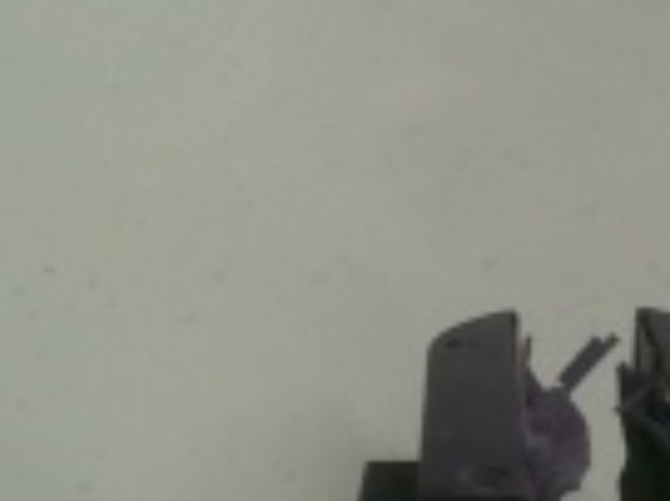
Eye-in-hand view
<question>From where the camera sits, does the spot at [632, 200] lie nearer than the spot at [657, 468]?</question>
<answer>no</answer>
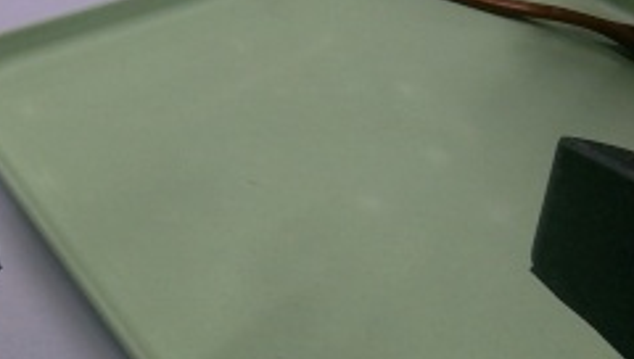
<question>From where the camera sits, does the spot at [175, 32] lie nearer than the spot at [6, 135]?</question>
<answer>no</answer>
